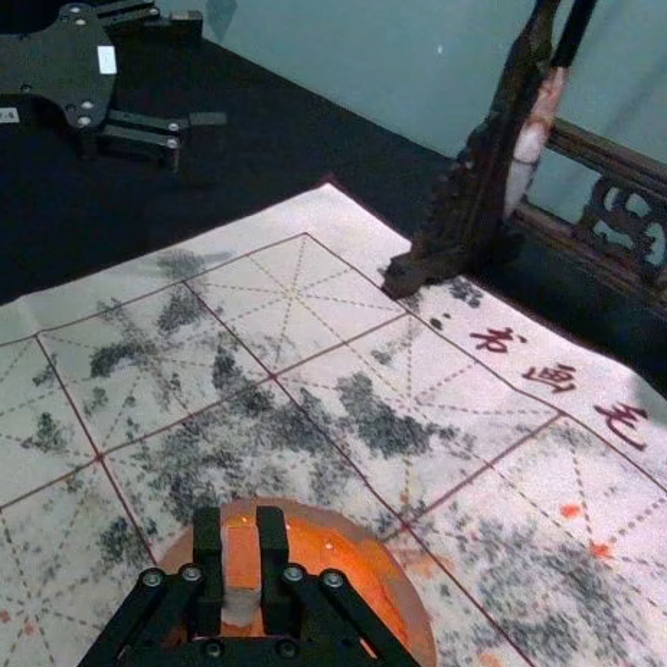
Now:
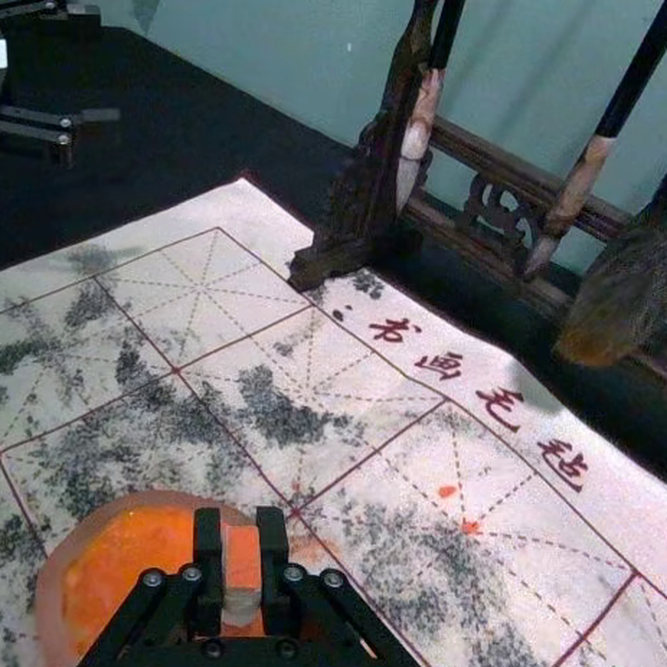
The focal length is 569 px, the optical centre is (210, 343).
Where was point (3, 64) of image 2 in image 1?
[112, 70]
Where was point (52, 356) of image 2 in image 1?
[148, 359]
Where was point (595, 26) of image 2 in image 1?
out of view
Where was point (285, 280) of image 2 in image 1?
[379, 287]
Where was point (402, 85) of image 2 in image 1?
[517, 86]
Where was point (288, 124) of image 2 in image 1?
[371, 129]
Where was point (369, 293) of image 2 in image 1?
[468, 301]
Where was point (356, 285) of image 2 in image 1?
[453, 293]
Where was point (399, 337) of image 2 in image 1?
[503, 348]
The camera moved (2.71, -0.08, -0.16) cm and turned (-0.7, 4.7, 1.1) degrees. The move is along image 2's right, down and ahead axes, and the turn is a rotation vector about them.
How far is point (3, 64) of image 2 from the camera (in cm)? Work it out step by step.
In image 1: (112, 70)
Lens distortion: small
Corrected for the turn = (112, 70) rotated by (0.7, -4.7, -1.1) degrees = (57, 59)
Disparity in x = 57 - 3 = 54 px
Pixels from centre = 57 - 210 = -153 px
Depth = (focal length * move right - pixels from centre * move ahead) / disparity = (569 * 2.71 - (-153) * (-0.16)) / 54 = (1541.99 - 24.48) / 54 = 1517.51 / 54 = 28.1 cm
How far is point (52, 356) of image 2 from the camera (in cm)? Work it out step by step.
In image 1: (148, 359)
Lens distortion: small
Corrected for the turn = (148, 359) rotated by (0.7, -4.7, -1.1) degrees = (101, 354)
Disparity in x = 101 - 52 = 49 px
Pixels from centre = 101 - 210 = -109 px
Depth = (focal length * move right - pixels from centre * move ahead) / disparity = (569 * 2.71 - (-109) * (-0.16)) / 49 = (1541.99 - 17.44) / 49 = 1524.55 / 49 = 31.1 cm
